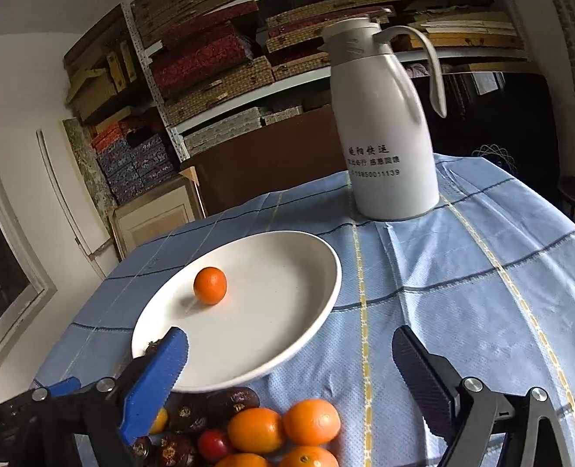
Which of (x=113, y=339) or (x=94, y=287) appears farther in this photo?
(x=94, y=287)

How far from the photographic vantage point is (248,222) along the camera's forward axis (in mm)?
551

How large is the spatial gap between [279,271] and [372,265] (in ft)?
0.385

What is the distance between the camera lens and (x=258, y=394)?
0.195 m

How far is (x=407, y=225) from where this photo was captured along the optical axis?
1.132ft

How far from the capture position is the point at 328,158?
114.0 centimetres

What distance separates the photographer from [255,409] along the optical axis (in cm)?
15.5

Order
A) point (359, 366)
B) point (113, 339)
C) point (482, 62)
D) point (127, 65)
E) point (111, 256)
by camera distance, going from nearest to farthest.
point (359, 366), point (113, 339), point (482, 62), point (127, 65), point (111, 256)

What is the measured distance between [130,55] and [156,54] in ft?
0.789

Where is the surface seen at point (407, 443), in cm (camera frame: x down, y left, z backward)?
(13.3, -7.7, -12.0)

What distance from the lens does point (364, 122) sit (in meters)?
0.325

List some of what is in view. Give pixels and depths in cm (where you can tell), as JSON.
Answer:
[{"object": "plate", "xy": [316, 307]}, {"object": "cloth", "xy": [485, 307], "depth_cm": 18.3}]

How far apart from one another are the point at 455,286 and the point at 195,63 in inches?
46.97

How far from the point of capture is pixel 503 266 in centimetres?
20.9

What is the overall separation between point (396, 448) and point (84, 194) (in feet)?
5.654

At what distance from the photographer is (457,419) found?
5.1cm

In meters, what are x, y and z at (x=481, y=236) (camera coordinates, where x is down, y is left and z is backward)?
(-0.001, -0.232, -0.262)

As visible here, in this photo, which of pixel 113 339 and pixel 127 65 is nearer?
pixel 113 339
